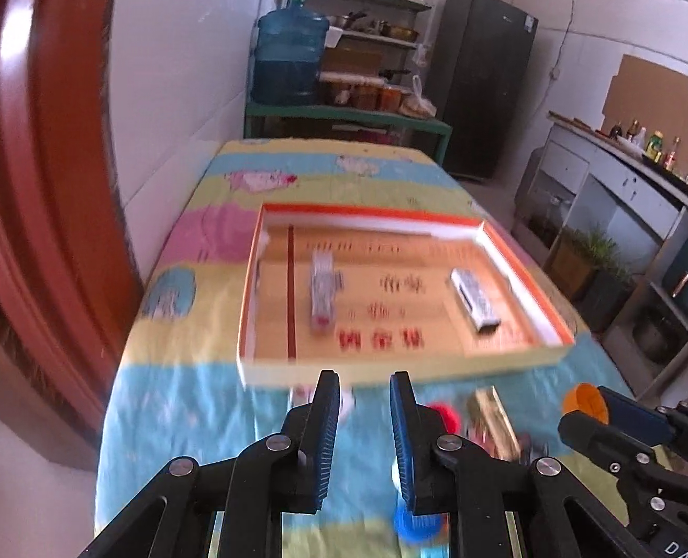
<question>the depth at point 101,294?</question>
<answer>Roughly 222mm from the viewpoint.</answer>
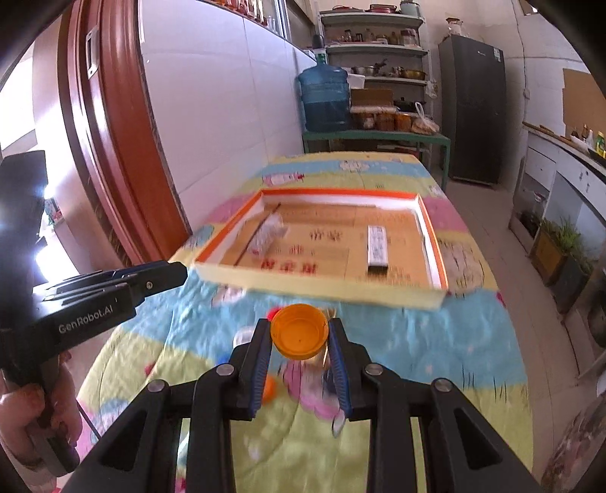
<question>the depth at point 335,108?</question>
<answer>Roughly 1029mm from the viewpoint.</answer>
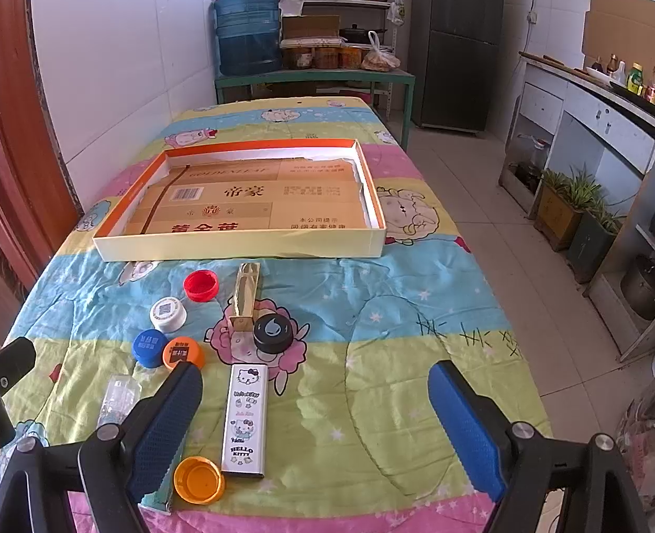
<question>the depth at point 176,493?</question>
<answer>Roughly 143mm from the viewpoint.</answer>
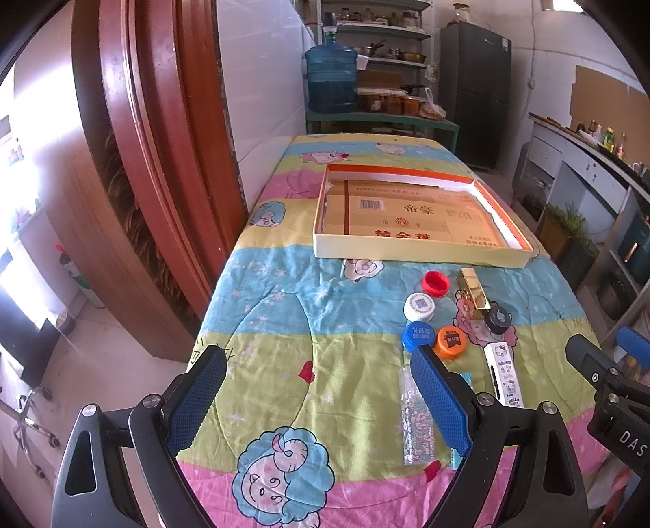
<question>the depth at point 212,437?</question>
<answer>Roughly 154mm from the viewpoint.</answer>
